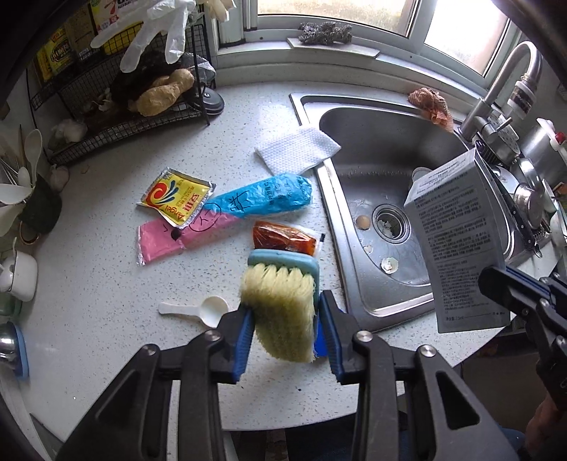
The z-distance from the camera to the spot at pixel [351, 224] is 249 millimeters.
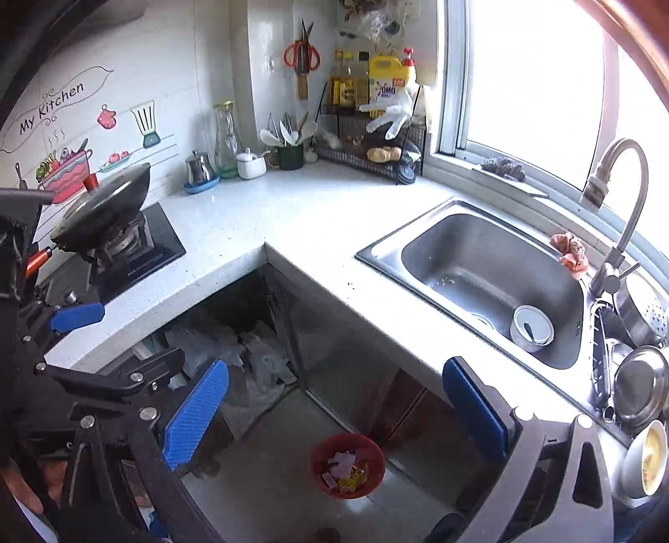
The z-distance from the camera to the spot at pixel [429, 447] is 441 millimeters.
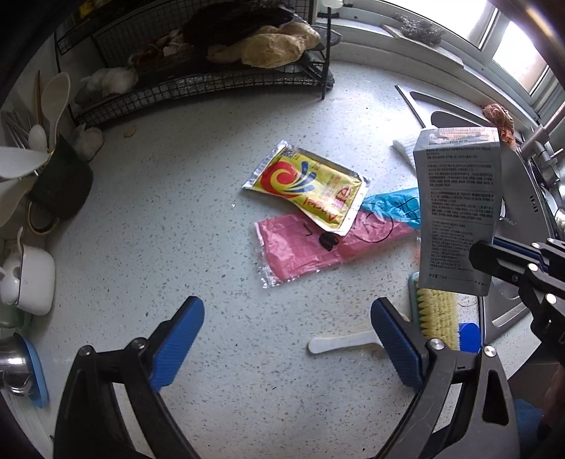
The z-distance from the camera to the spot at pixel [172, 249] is 171 millimeters.
